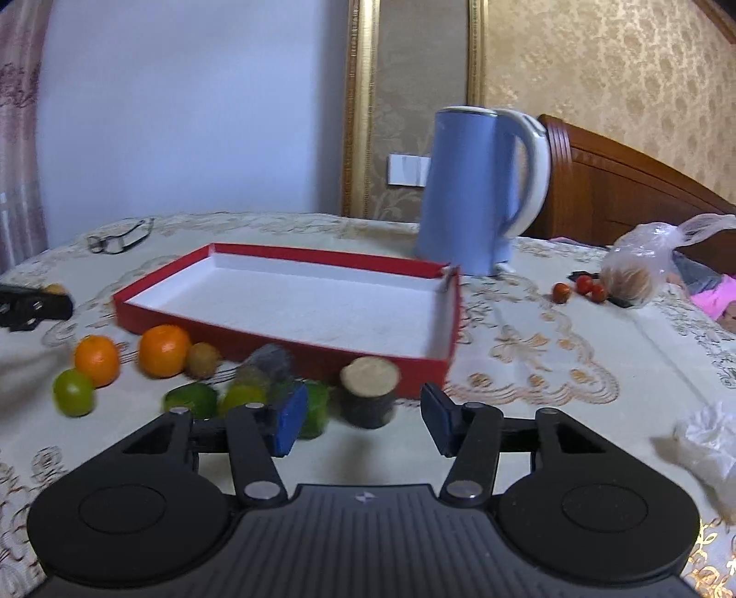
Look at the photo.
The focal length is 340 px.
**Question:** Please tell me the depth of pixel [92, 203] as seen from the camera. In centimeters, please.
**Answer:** around 91.4 centimeters

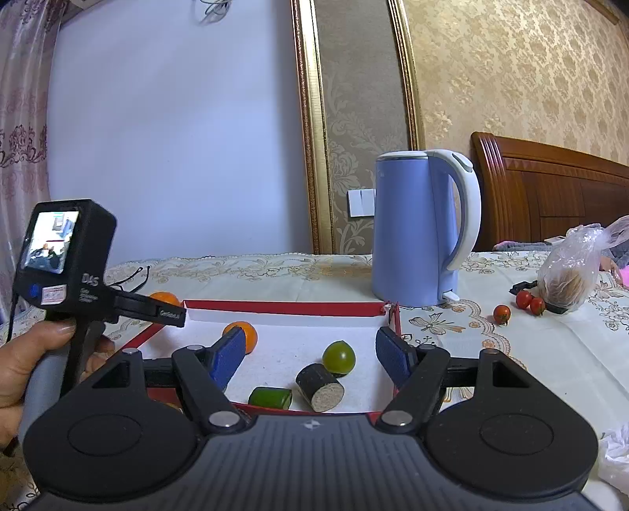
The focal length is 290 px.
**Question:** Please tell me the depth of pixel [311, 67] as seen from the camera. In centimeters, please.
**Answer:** around 80.3 centimeters

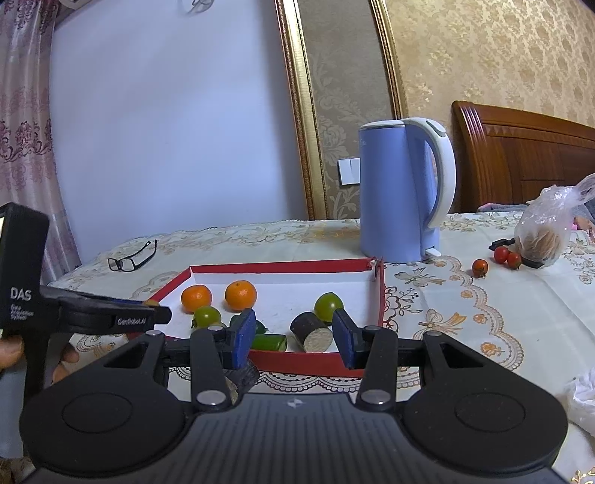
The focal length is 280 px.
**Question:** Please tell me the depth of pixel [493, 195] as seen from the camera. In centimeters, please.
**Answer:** around 86.6 centimeters

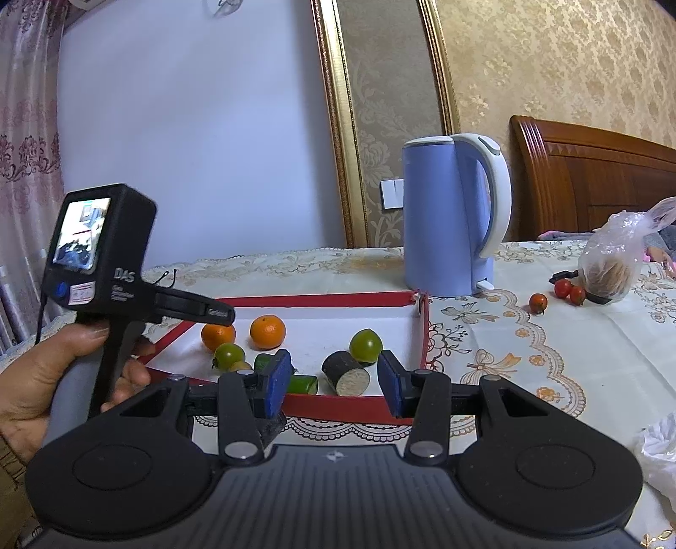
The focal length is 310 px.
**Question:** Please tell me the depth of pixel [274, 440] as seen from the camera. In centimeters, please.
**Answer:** around 23.3 centimeters

